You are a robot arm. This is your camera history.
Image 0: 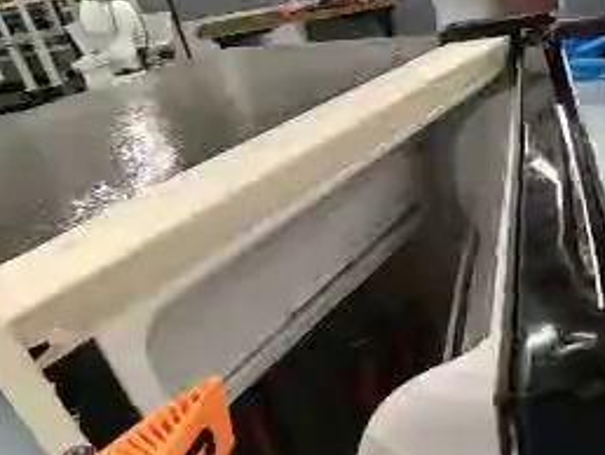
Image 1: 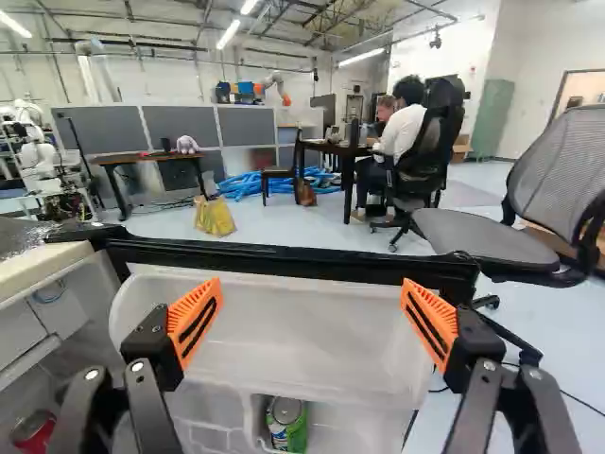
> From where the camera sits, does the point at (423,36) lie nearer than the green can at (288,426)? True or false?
False
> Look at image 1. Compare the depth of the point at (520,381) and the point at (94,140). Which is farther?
The point at (94,140)
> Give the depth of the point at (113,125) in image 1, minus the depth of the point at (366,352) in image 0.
2.008 m
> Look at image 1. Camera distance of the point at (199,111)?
2.990 m
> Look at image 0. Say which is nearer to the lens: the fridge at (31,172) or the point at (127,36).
The fridge at (31,172)
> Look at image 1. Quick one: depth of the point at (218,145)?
3.246 m
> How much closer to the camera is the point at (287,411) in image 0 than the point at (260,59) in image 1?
6.482 m
